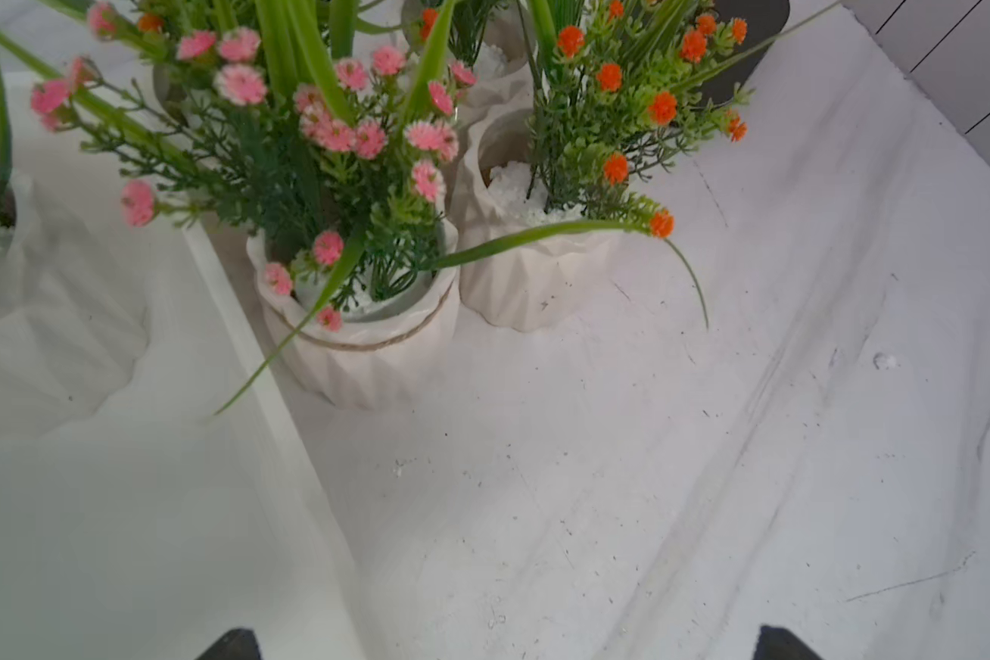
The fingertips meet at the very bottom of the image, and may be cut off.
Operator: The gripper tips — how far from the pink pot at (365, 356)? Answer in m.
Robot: I estimate 0.131m.
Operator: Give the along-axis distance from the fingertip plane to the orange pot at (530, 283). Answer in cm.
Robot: 17.7cm along the approach axis.
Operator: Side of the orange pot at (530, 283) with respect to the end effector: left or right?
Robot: Pretty sure it's right.
